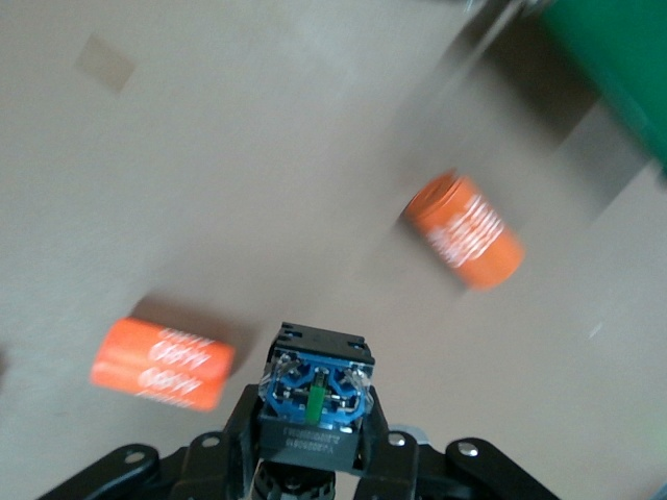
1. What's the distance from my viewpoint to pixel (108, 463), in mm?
roughly 105 millimetres
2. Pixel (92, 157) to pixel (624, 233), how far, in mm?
roughly 418 millimetres
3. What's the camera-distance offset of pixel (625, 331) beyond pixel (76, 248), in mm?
roughly 92 millimetres
